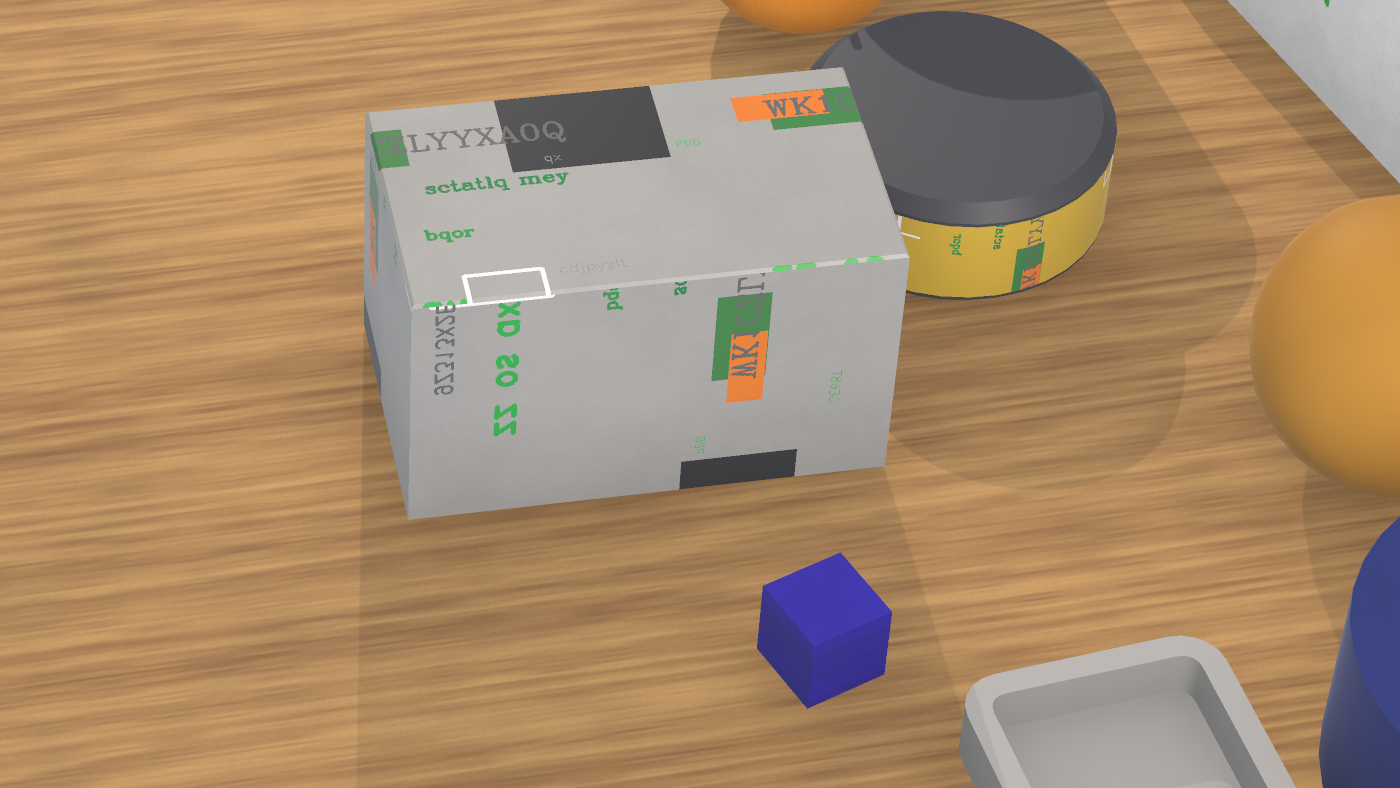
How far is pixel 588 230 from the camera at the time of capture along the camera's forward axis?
3.639 feet

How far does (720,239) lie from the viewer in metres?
1.110

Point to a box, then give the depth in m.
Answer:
[630,291], 1.098 m

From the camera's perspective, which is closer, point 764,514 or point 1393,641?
point 1393,641

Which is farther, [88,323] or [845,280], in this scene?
[88,323]

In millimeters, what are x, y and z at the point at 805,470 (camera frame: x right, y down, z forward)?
(27, 19, 1156)

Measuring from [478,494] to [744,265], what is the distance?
9.3 cm

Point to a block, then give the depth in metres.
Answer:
[824, 630], 1.090 metres

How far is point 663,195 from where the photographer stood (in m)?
1.120

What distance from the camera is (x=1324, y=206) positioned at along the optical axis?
4.075 feet

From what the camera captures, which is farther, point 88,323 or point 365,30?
point 365,30

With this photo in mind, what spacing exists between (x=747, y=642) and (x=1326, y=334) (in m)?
0.161

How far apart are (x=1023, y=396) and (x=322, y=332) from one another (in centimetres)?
18.3

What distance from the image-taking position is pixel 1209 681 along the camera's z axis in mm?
1096

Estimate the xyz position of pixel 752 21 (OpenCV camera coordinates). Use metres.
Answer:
(0.015, -0.103, 1.266)

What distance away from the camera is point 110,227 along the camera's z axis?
3.967ft

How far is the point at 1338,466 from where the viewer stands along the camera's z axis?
1136mm

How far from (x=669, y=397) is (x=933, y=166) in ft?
0.368

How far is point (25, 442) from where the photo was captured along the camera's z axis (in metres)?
1.151
